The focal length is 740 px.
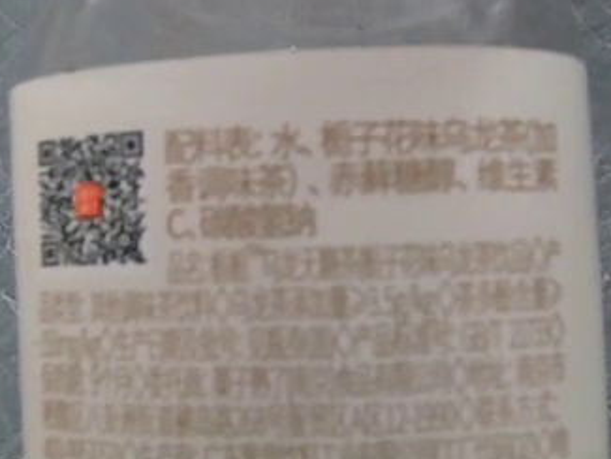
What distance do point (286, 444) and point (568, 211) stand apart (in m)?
0.03

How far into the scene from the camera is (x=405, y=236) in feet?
0.16

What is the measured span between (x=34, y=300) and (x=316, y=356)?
2.2 centimetres

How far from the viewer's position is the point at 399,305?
0.05 metres

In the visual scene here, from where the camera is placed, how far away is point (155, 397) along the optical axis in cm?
5.0

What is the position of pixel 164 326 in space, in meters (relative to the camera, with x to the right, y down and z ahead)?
(-0.010, 0.007, 0.050)

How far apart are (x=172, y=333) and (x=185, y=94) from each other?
0.02 metres

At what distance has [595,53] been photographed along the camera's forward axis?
4.43 inches

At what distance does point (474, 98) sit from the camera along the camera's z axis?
5.1 centimetres

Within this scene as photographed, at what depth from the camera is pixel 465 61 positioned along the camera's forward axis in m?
0.05

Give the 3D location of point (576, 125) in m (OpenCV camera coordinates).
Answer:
(0.021, -0.008, 0.057)

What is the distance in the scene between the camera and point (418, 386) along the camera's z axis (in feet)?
0.16

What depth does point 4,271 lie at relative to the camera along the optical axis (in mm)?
130
